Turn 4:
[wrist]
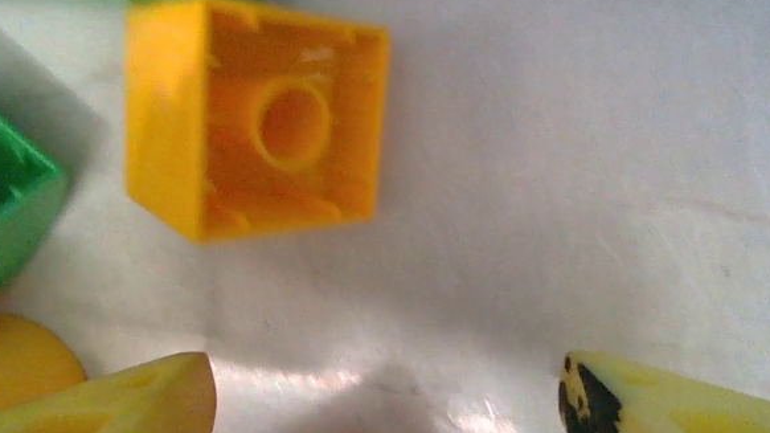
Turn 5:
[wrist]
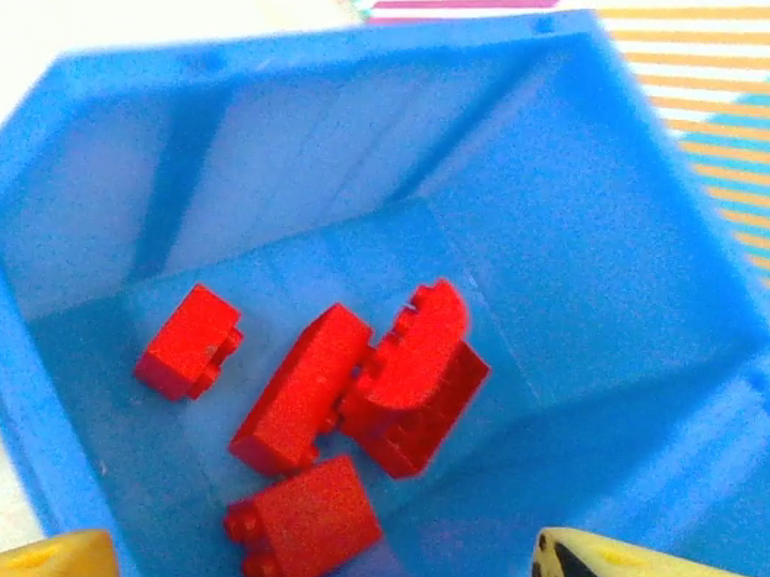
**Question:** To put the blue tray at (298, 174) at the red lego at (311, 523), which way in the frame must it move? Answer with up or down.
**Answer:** down

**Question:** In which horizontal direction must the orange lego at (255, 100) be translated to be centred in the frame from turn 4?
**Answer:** right

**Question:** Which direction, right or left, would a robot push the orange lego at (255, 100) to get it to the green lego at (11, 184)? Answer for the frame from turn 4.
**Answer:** left

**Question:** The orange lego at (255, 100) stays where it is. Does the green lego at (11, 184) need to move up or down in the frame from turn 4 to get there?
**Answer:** up

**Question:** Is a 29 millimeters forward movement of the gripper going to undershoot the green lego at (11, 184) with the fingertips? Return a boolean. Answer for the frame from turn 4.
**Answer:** false

